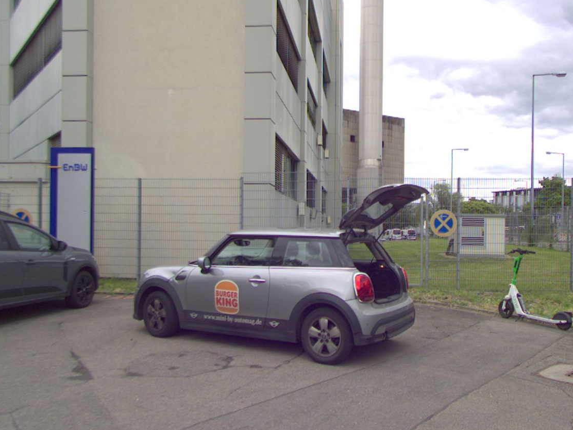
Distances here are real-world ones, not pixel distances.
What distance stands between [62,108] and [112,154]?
5.71ft

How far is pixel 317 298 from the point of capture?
17.9ft

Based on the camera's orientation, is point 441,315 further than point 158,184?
No

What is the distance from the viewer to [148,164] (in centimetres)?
1437

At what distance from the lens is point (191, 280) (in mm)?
6436

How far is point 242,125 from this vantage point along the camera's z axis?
1388 cm

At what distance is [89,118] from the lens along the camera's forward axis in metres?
14.5

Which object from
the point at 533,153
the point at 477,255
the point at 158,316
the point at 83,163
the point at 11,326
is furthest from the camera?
the point at 533,153

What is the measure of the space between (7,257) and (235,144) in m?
7.40

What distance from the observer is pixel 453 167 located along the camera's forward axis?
64119mm

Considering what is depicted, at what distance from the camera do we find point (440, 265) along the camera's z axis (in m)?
18.1

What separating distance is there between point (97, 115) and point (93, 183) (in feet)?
5.95

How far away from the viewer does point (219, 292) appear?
6212 millimetres

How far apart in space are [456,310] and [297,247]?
4.10 m

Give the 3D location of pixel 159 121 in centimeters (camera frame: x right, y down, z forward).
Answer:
(-343, -245, 1433)

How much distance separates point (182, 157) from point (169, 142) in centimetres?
54

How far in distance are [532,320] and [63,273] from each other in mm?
7626

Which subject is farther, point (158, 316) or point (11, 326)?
point (11, 326)

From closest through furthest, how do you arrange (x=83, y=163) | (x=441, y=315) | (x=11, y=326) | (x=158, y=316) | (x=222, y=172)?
(x=158, y=316) < (x=11, y=326) < (x=441, y=315) < (x=83, y=163) < (x=222, y=172)

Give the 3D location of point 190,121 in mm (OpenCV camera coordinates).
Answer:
(-2578, -2423, 14172)

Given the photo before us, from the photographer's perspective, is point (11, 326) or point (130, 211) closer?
point (11, 326)

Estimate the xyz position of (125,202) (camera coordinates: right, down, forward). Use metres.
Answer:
(-4.37, -0.32, 14.39)

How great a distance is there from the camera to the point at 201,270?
6452 mm
